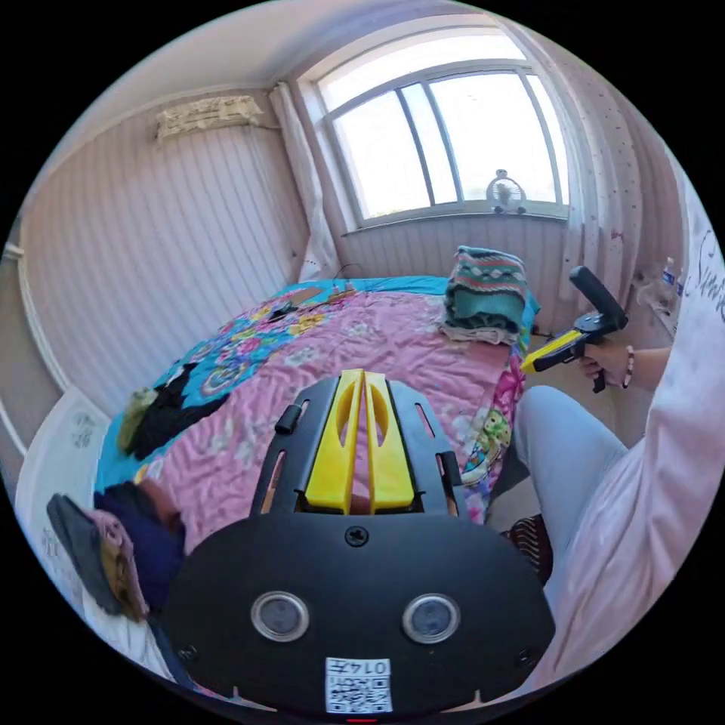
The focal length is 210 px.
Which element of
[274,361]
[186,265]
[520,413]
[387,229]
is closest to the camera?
[520,413]

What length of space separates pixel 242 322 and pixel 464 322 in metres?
1.53

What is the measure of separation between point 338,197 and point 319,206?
0.656ft

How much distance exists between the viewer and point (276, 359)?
34.26 inches

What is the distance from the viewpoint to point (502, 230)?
1100 millimetres

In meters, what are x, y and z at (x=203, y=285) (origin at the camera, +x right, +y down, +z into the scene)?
(-1.343, -0.697, 1.372)

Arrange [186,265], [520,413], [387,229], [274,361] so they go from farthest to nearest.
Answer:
1. [387,229]
2. [186,265]
3. [274,361]
4. [520,413]

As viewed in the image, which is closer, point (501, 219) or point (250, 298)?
point (501, 219)

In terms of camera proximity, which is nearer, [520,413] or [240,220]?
[520,413]

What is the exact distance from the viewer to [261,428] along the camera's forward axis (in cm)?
57.8

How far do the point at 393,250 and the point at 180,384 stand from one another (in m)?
1.90

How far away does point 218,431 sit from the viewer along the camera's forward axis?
599mm

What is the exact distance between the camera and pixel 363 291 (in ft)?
4.12

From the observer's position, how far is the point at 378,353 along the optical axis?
0.71 m

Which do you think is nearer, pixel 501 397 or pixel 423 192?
pixel 501 397

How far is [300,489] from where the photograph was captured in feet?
0.20

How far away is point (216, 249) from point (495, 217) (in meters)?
2.15

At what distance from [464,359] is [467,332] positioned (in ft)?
0.36

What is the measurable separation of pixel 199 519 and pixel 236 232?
202.4 centimetres

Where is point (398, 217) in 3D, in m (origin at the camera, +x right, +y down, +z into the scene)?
(0.293, -1.388, 1.627)

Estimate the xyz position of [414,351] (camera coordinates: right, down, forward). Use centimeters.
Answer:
(15.5, -6.1, 67.2)

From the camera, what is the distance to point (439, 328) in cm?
72.7

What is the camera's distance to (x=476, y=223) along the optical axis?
3.897 feet
